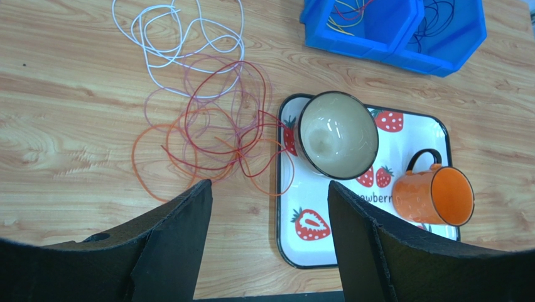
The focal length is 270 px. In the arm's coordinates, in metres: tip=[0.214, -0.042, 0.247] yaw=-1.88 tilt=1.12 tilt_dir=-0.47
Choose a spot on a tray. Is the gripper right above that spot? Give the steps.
Tray: pixel (305, 245)
Spot straight below the gripper: (215, 202)
Error right in the image ≈ 0.136 m
Error up in the image ≈ -0.061 m
Image right, in the arm's axes = (cos(yaw), sin(yaw)) = (cos(-1.88), sin(-1.88)) = (-0.304, -0.953)
Image up, in the arm's axes = (-sin(yaw), cos(yaw)) = (0.953, -0.304)
Move = error right × image right + error up × image up = 0.136 × (-0.304, -0.953) + (-0.061) × (0.953, -0.304) = (-0.099, -0.111) m
New position = tip + move = (0.214, -0.042) + (-0.099, -0.111) = (0.115, -0.153) m
Length of the move = √((-0.099)² + (-0.111)²) = 0.149 m
Lined up (within 0.02 m)? 0.149 ≥ 0.02, so no
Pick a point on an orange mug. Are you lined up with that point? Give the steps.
Orange mug: pixel (441, 185)
Spot straight below the gripper: (215, 202)
Error right in the image ≈ 0.351 m
Error up in the image ≈ 0.030 m
Image right, in the arm's axes = (cos(yaw), sin(yaw)) = (cos(-1.88), sin(-1.88)) = (-0.304, -0.953)
Image up, in the arm's axes = (-sin(yaw), cos(yaw)) = (0.953, -0.304)
Move = error right × image right + error up × image up = 0.351 × (-0.304, -0.953) + 0.030 × (0.953, -0.304) = (-0.078, -0.344) m
New position = tip + move = (0.214, -0.042) + (-0.078, -0.344) = (0.136, -0.386) m
Length of the move = √((-0.078)² + (-0.344)²) = 0.353 m
Lined up (within 0.02 m)? 0.353 ≥ 0.02, so no
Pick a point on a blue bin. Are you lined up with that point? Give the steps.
Blue bin: pixel (385, 29)
Spot straight below the gripper: (215, 202)
Error right in the image ≈ 0.271 m
Error up in the image ≈ 0.300 m
Image right, in the arm's axes = (cos(yaw), sin(yaw)) = (cos(-1.88), sin(-1.88)) = (-0.304, -0.953)
Image up, in the arm's axes = (-sin(yaw), cos(yaw)) = (0.953, -0.304)
Move = error right × image right + error up × image up = 0.271 × (-0.304, -0.953) + 0.300 × (0.953, -0.304) = (0.204, -0.349) m
New position = tip + move = (0.214, -0.042) + (0.204, -0.349) = (0.418, -0.391) m
Length of the move = √(0.204² + (-0.349)²) = 0.404 m
Lined up (within 0.02 m)? 0.404 ≥ 0.02, so no
